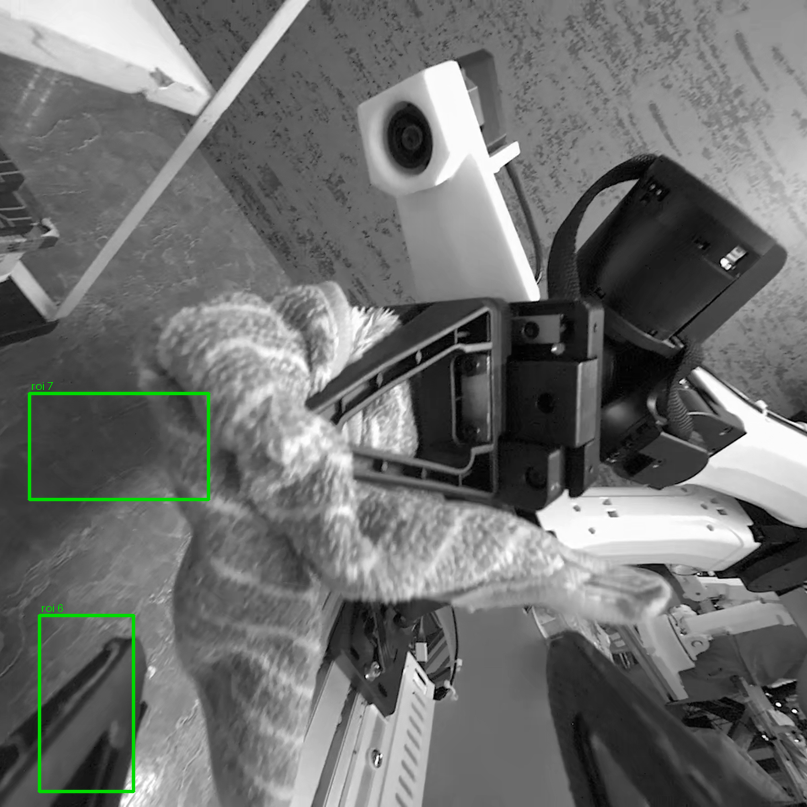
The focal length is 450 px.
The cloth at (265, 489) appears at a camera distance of 3.8 inches.
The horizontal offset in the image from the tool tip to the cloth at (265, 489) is 0.7 inches to the left.
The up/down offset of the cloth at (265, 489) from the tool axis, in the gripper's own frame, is 1.1 inches up.
